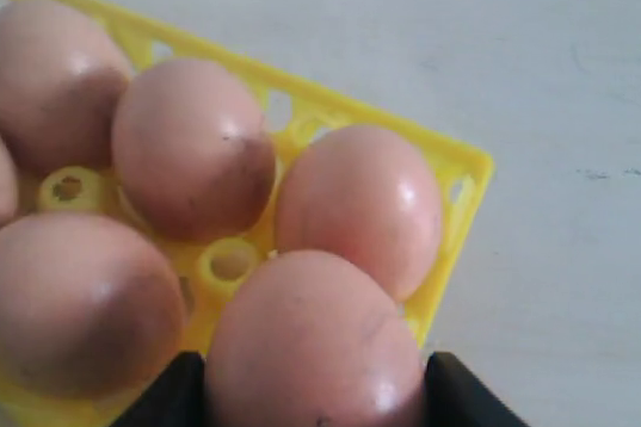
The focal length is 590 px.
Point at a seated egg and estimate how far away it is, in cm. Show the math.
Location: (190, 143)
Edge pixels: (167, 61), (215, 237)
Span in pixels = sqrt((215 - 167)^2 + (237 - 61)^2) = 182 px
Physical span ≈ 4.5 cm
Depth = focal length * physical span / span in pixels = 590 * 4.5 / 182 = 14.6 cm
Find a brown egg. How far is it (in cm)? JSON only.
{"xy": [315, 396], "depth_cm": 8.8}
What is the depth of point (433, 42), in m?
0.252
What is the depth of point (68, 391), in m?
0.127
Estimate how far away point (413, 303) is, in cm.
15.6
